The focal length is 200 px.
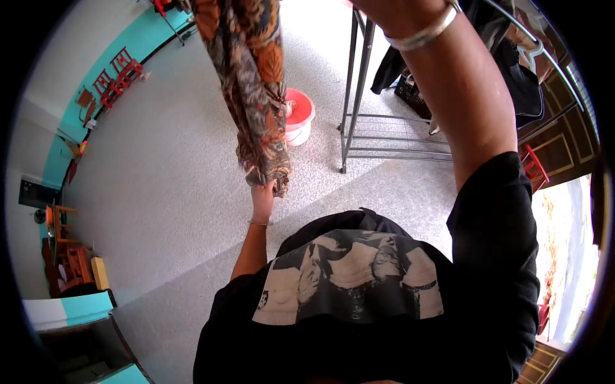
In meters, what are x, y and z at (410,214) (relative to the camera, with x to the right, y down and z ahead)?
(0.779, 0.100, 1.334)

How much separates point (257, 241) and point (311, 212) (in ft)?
3.225

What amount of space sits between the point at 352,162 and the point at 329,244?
1254 mm

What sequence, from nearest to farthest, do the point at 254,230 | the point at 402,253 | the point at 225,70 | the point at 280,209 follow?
the point at 225,70 → the point at 402,253 → the point at 254,230 → the point at 280,209

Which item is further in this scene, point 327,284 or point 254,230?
point 254,230

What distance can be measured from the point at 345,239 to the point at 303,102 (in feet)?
3.993

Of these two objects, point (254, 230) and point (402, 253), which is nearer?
point (402, 253)

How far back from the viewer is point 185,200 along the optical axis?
59.66 inches

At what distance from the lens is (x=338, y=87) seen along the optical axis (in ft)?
5.218

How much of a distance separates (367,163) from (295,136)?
591 millimetres

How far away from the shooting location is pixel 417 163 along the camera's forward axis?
1.420 meters

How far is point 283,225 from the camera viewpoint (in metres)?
1.434

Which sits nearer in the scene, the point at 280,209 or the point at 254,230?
the point at 254,230

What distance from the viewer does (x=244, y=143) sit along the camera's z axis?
0.352 meters

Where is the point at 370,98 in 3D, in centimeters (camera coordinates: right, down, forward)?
(56.5, -91.1, 151.8)

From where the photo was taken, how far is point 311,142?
1488mm

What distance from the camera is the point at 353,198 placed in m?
1.409

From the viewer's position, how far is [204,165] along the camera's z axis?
1570mm

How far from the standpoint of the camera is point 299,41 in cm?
179.1

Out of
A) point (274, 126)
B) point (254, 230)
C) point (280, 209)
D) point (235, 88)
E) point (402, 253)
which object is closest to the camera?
point (235, 88)

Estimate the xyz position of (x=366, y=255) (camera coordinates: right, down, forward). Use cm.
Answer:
(7.1, 6.6, 22.3)

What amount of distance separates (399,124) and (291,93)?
93.3cm

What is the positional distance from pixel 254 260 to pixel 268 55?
40.0 centimetres
